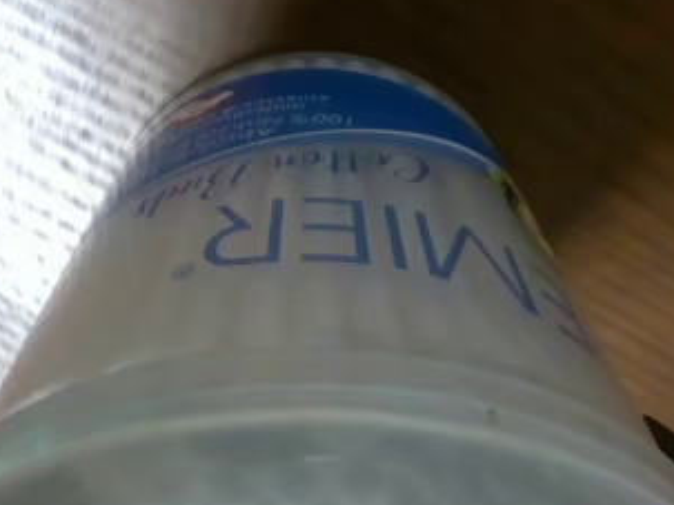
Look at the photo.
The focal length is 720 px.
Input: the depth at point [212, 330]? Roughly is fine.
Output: 64 millimetres
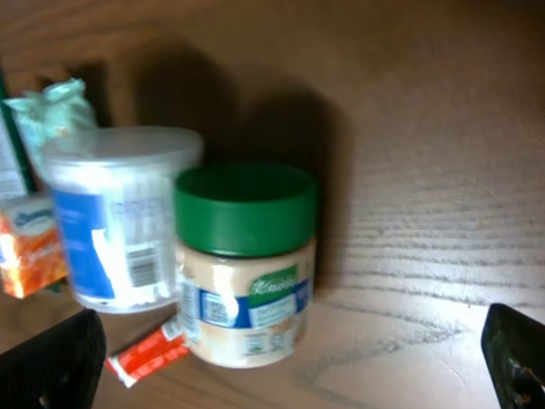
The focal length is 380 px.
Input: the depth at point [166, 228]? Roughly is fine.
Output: 185 millimetres
